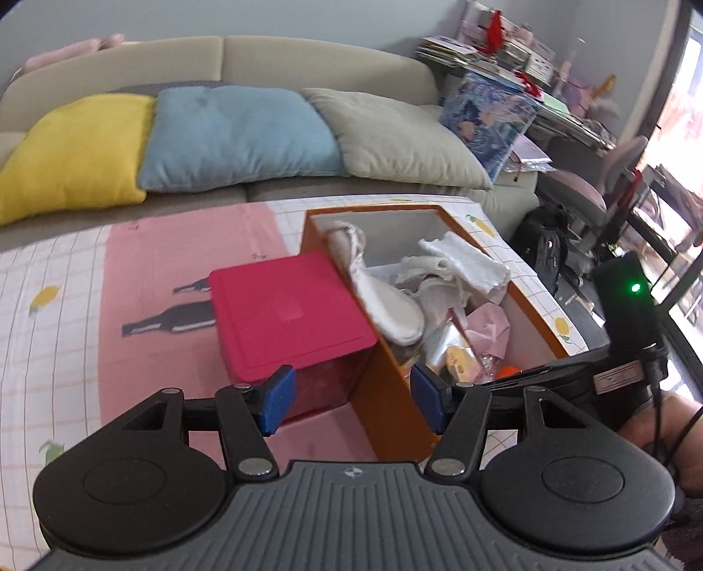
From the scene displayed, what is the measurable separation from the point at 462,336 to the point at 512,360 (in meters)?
0.129

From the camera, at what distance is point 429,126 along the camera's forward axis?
82.9 cm

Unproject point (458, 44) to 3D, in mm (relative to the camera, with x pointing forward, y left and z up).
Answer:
(1223, -524, 1246)

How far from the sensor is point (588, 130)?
1.236m

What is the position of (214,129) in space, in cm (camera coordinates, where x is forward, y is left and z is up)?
(56.0, 28.1, 33.2)

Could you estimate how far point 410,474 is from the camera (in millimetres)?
58

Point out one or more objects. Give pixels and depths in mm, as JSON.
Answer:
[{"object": "red lidded box", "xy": [286, 308], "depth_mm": 275}, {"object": "orange box", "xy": [387, 387], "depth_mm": 276}, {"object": "cluttered desk", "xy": [519, 66], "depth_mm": 1333}]

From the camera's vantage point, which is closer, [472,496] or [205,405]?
[472,496]

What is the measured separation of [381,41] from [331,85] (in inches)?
18.46

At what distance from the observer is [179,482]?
5.0 cm

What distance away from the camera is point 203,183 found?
55.7 centimetres

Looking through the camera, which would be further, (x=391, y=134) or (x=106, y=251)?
(x=391, y=134)

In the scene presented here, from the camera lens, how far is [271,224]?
544 millimetres

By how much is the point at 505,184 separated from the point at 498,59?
0.988 metres

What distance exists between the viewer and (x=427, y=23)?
1.237 meters

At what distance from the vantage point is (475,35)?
1281 mm

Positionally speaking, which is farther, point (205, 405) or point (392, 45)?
point (392, 45)

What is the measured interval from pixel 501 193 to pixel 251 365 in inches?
40.13
